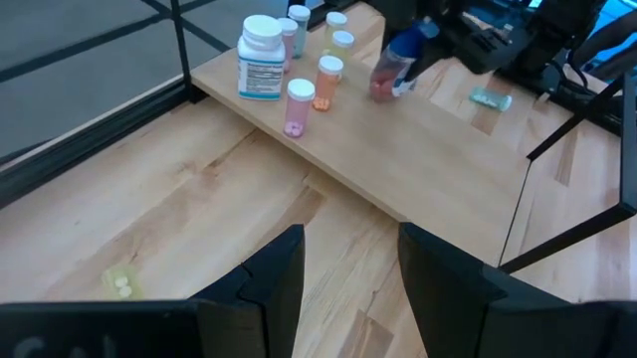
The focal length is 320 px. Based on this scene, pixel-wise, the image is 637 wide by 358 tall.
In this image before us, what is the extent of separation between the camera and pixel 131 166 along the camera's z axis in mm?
343

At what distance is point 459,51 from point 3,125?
1717 millimetres

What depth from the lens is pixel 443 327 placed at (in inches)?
2.92

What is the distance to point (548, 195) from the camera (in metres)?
0.45

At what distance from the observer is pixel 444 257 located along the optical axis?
0.08 meters

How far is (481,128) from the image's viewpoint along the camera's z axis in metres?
0.51

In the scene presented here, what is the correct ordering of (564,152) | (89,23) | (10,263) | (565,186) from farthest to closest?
(89,23)
(564,152)
(565,186)
(10,263)

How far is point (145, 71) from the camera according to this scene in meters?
1.61

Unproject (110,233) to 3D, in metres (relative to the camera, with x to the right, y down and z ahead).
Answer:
(-0.197, 0.048, 0.299)

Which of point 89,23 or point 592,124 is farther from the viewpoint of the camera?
point 89,23

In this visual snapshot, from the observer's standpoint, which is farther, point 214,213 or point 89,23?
point 89,23

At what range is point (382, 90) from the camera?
0.40m

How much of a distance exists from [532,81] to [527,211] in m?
0.31

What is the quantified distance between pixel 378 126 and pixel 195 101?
23.5cm

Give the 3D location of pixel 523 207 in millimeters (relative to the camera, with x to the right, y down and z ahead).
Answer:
(269, 34, 427)

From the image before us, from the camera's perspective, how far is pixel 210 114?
409mm

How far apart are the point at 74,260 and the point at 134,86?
1.53 metres

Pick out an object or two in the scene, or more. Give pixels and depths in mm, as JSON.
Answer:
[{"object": "larger white bottle", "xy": [260, 58], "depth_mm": 331}]
